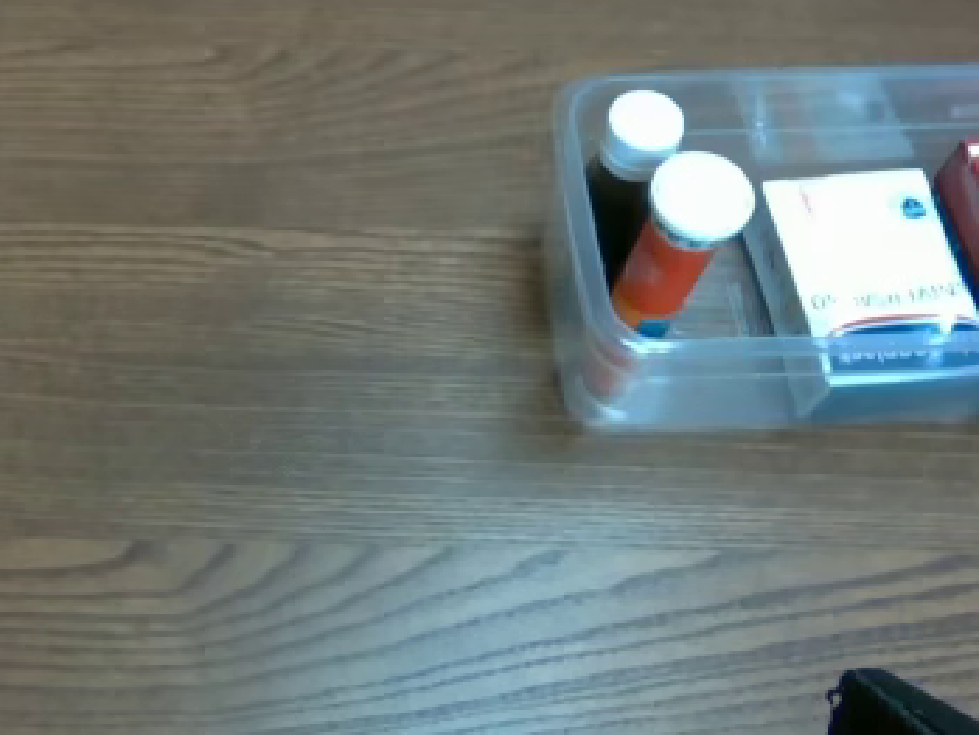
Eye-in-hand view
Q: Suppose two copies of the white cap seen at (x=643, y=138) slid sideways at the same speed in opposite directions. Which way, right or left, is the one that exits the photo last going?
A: Left
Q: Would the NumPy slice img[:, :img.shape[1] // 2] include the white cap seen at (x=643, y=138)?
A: No
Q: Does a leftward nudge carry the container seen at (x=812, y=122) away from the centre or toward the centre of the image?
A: Toward the centre
